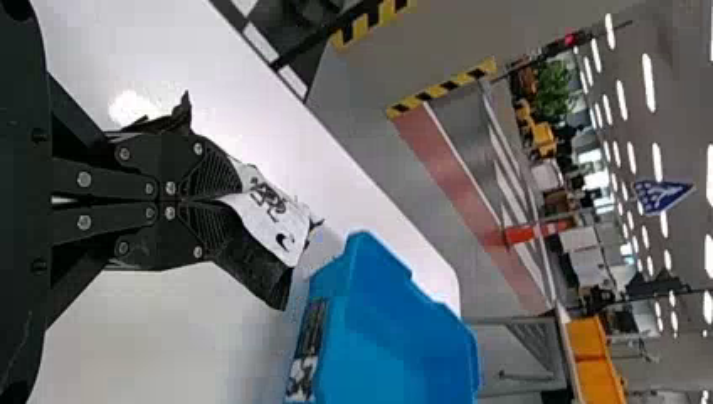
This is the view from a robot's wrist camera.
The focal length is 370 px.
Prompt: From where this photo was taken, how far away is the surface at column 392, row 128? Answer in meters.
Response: around 2.711 meters

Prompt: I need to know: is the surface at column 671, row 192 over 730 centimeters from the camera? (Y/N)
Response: N

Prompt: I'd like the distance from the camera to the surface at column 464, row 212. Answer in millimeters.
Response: around 3589 millimeters

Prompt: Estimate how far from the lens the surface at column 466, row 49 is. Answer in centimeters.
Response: around 222.1 centimeters

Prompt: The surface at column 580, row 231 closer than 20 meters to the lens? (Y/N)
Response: Y

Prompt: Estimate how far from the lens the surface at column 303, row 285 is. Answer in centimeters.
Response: around 38.3 centimeters

